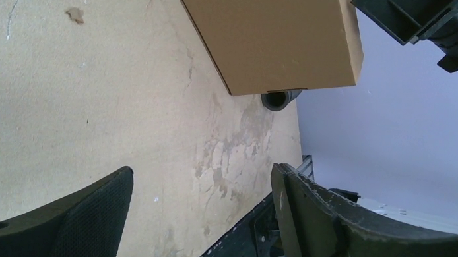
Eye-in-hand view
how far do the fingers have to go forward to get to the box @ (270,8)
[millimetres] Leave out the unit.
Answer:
227
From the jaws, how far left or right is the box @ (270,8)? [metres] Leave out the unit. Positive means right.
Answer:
0.063
